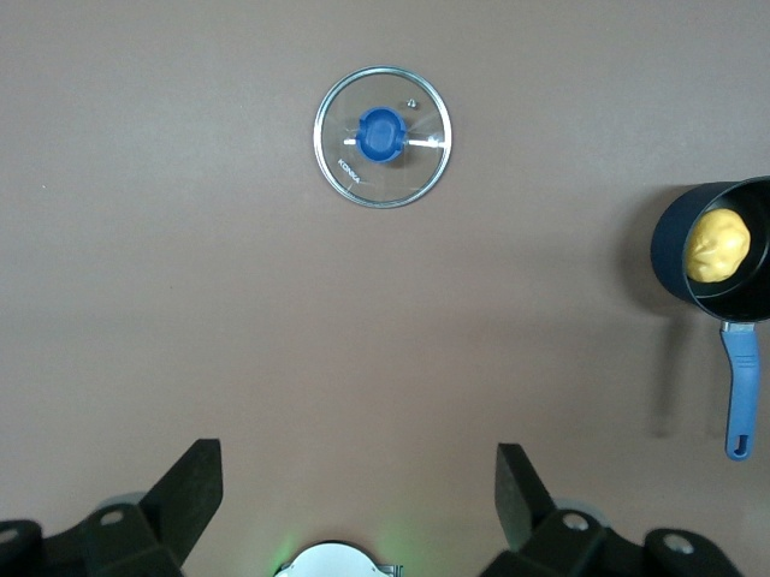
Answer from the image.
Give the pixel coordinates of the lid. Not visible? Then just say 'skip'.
(385, 136)

